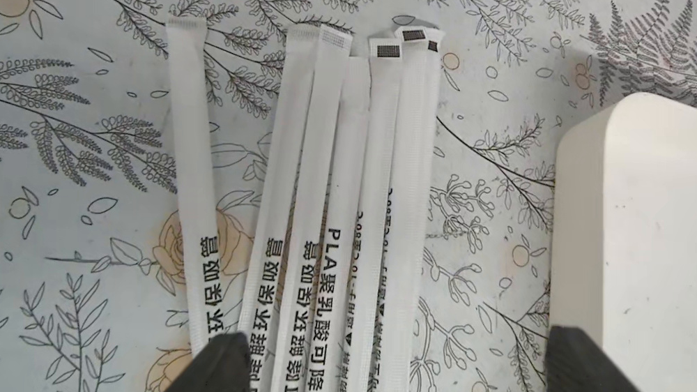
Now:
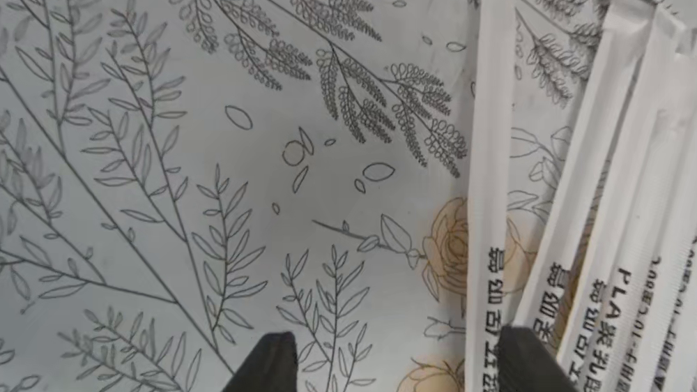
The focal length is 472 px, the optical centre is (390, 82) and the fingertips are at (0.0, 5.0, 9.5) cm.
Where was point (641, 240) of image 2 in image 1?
[344, 203]
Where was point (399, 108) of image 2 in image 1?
[113, 151]
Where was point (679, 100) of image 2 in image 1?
[362, 91]
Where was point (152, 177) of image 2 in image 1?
out of view
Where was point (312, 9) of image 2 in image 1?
[22, 93]
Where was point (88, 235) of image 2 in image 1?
out of view
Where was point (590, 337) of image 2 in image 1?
[309, 288]
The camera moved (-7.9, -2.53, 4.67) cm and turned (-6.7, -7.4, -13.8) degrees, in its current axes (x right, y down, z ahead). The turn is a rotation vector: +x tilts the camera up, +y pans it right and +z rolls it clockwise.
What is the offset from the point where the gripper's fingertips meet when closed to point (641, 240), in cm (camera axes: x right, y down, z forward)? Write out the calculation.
Match in image 1: (344, 203)
Lens distortion: small
Corrected for the turn = (344, 203) rotated by (6.7, 7.4, 13.8) degrees = (385, 139)
Disparity in x = 385 − 641 = -256 px
Pixels from centre = 385 − 390 = -5 px
Depth = (focal length × move right − pixels from centre × move ahead) ÷ disparity = (472 × (-7.9) − (-5) × 4.67) ÷ (-256) = (-3728.8 − (-23.35)) ÷ (-256) = -3705.45 ÷ (-256) = 14.5 cm
Right of the camera ≈ 7.7 cm
Down from the camera ≈ 4.5 cm
From the fingertips = (right, down, depth) − fingertips = (7.7, 4.5, 14.5) − (0.0, 5.0, 9.5) = (7.7, -0.5, 5.0) cm
Between the fingers? no
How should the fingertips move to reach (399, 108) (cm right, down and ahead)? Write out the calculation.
Match in image 1: (113, 151)
Lens distortion: small
Corrected for the turn = (113, 151) rotated by (6.7, 7.4, 13.8) degrees = (188, 37)
Disparity in x = 188 − 399 = -211 px
Pixels from centre = 188 − 390 = -202 px
Depth = (focal length × move right − pixels from centre × move ahead) ÷ disparity = (472 × (-7.9) − (-202) × 4.67) ÷ (-211) = (-3728.8 − (-943.34)) ÷ (-211) = -2785.46 ÷ (-211) = 13.2 cm
Right of the camera = (x − centre x) × depth ÷ focal length = (399 − 390) × 13.2 ÷ 472 = 0.3 cm
Down from the camera = (y − centre y) × depth ÷ focal length = (108 − 82) × 13.2 ÷ 472 = 0.7 cm
From the fingertips = (right, down, depth) − fingertips = (0.3, 0.7, 13.2) − (0.0, 5.0, 9.5) = (0.3, -4.3, 3.7) cm
Between the fingers? no
